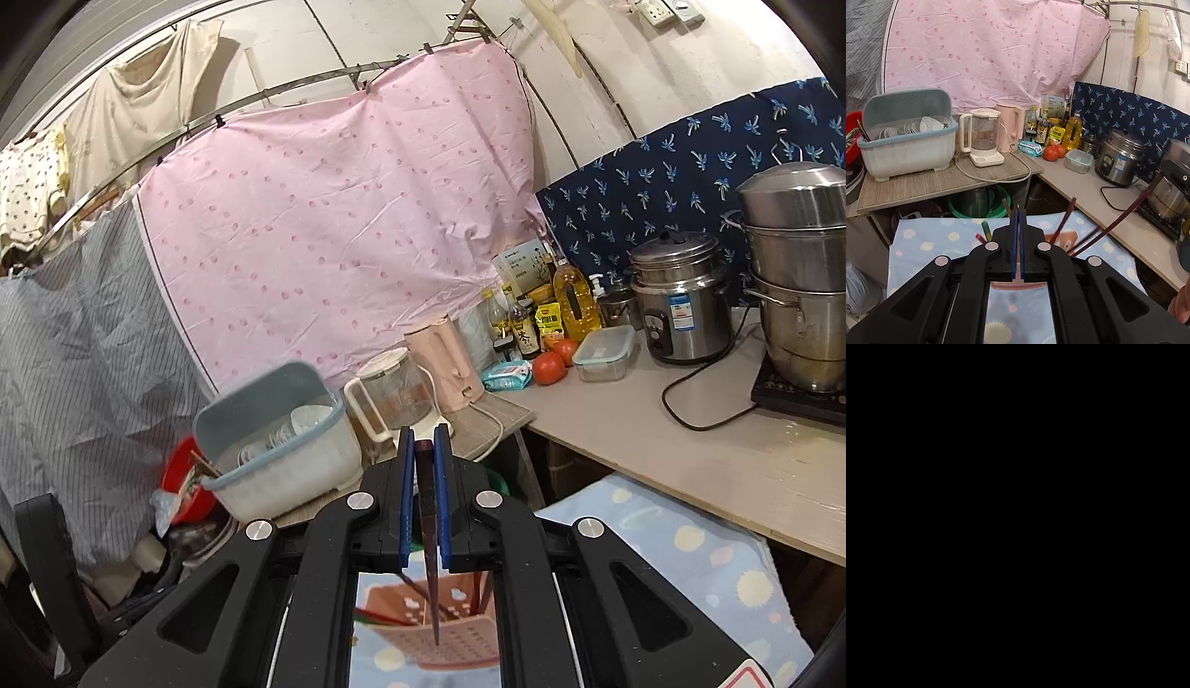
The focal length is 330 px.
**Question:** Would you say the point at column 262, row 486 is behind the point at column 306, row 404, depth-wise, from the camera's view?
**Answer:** No.

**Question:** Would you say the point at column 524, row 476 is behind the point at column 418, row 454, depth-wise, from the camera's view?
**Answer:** Yes.

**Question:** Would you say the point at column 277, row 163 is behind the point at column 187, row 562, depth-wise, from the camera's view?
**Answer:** Yes.

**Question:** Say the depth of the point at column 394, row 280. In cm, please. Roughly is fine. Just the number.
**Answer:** 97

